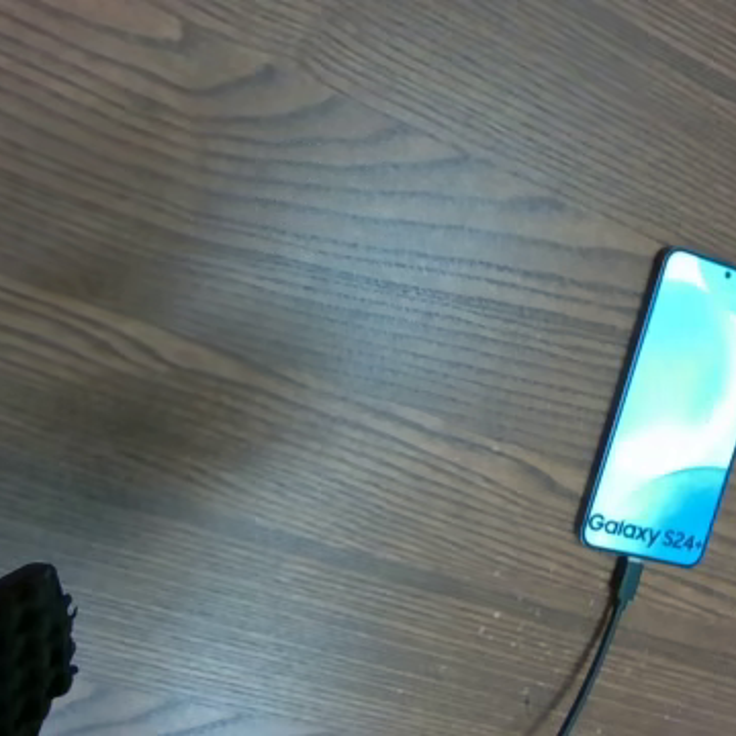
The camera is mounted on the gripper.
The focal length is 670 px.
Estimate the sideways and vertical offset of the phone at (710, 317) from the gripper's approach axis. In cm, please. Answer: Move 16.4cm to the right and 5.2cm down.
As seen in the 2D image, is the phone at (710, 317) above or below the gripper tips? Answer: The phone at (710, 317) appears above the gripper tips in the 2D image.
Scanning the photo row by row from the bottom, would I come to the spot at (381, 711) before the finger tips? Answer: Yes.
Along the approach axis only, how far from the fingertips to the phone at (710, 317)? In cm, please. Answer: 24.3cm along the approach axis.
